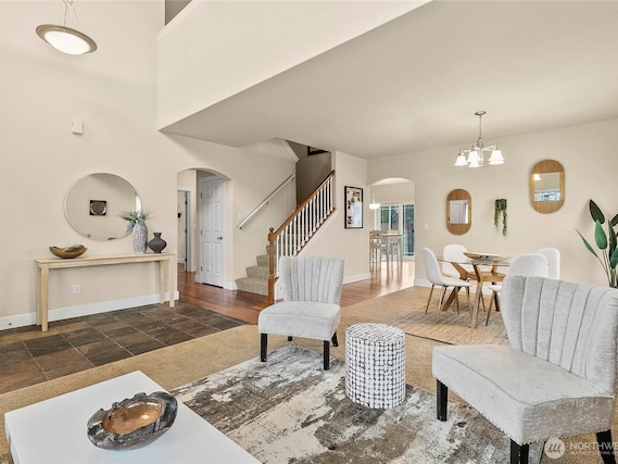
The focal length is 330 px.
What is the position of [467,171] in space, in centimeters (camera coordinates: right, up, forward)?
(283, 109, 595)

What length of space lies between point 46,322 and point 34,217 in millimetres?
1244

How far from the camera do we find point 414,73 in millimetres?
3148

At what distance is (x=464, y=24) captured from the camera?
94.5 inches

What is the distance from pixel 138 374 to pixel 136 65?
4520 mm

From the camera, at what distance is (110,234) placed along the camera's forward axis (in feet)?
14.4

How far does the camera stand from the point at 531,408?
1389 mm

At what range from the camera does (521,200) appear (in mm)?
5415

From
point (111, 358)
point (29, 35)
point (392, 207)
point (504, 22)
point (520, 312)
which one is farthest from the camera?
point (392, 207)

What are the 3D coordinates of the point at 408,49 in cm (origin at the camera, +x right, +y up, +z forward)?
(82, 150, 271)

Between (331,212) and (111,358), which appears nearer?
(111,358)

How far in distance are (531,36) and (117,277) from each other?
5291 millimetres

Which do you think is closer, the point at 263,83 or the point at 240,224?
the point at 263,83

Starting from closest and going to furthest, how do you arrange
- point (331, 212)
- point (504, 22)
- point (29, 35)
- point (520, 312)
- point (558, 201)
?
point (520, 312)
point (504, 22)
point (29, 35)
point (558, 201)
point (331, 212)

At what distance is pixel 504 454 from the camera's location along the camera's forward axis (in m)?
1.68

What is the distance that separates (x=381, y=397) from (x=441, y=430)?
1.21 feet

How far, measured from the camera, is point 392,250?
38.4 ft

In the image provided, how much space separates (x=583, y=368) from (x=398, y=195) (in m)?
10.4

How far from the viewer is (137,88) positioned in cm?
460

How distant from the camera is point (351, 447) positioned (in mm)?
1712

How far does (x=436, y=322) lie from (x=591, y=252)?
8.63ft

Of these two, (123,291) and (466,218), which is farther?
(466,218)

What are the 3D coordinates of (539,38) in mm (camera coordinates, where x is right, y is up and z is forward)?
(1780, 1500, 2595)
